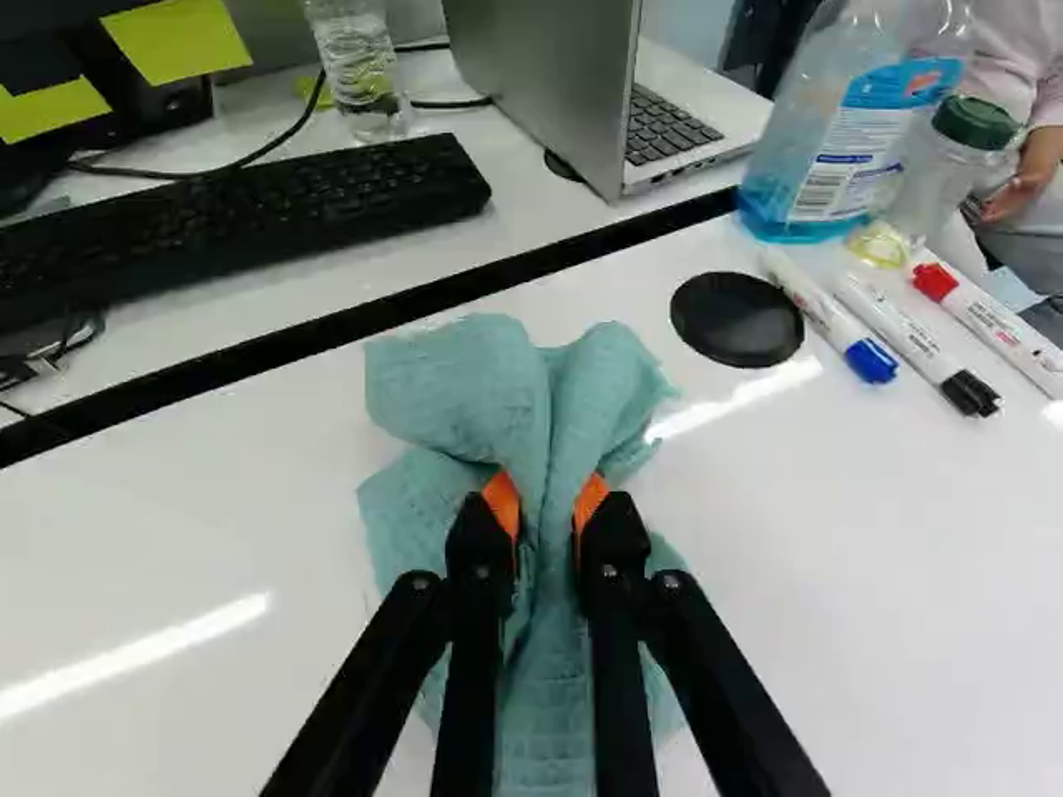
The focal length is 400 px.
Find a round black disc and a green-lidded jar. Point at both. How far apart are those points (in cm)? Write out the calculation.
Round black disc: at (738, 317), depth ≈ 27.2 cm
Green-lidded jar: at (947, 176), depth ≈ 24.8 cm
Difference across the image ≈ 15.6 cm
Depth difference = 27.2 − 24.8 = 2.4 cm
Total distance = √(difference across the image² + depth difference²) = √(15.6² + 2.4²) = 15.8 cm
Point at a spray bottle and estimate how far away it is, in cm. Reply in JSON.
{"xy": [822, 158], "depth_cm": 25.6}
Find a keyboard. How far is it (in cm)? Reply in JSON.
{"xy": [249, 208], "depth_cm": 28.6}
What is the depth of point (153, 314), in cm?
27.1
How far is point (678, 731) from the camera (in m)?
0.16
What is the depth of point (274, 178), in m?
0.31
